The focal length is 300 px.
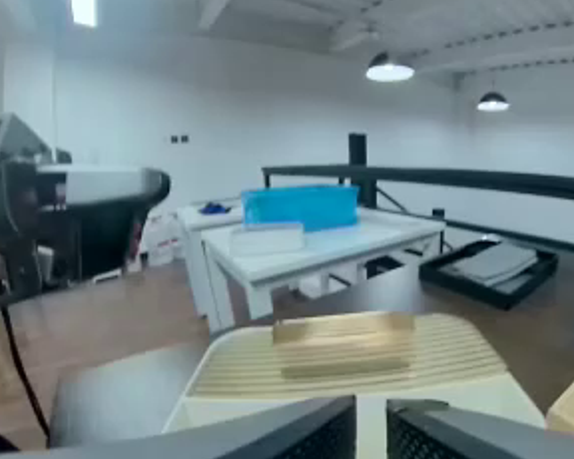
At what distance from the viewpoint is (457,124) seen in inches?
199.22

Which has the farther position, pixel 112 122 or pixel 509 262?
pixel 112 122

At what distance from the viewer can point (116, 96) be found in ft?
12.239

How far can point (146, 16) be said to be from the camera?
3563 millimetres

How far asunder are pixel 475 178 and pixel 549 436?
44.82 inches

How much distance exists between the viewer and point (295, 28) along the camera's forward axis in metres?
4.187

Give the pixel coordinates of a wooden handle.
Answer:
(343,332)

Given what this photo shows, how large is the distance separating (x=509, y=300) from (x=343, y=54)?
16.331ft

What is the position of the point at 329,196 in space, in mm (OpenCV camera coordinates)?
(147, -117, 1053)

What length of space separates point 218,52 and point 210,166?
1.578 metres

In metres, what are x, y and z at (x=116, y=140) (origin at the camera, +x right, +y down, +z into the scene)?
(-2.232, -1.140, 3.831)

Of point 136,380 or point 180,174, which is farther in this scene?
point 180,174

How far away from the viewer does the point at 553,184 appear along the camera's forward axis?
2.359 ft

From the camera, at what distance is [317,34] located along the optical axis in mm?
4288

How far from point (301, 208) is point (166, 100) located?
12.203 ft

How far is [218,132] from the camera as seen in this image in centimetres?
418.8

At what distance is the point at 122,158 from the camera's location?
12.770ft

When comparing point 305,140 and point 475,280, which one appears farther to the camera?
point 305,140
